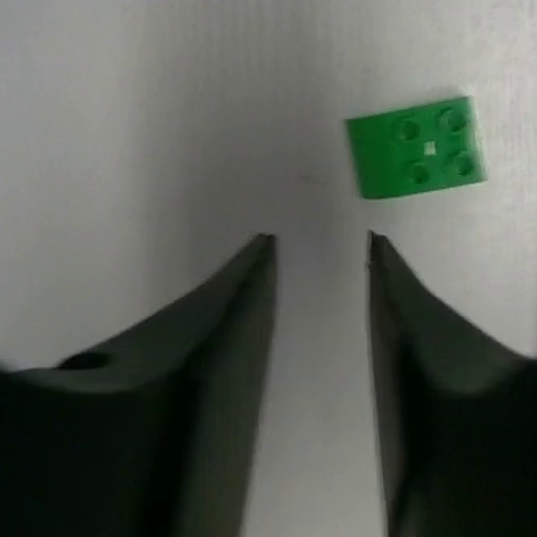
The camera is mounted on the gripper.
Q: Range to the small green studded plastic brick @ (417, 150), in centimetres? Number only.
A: 22.5
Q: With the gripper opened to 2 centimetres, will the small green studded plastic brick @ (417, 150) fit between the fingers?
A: No
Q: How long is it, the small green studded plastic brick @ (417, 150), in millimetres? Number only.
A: 45
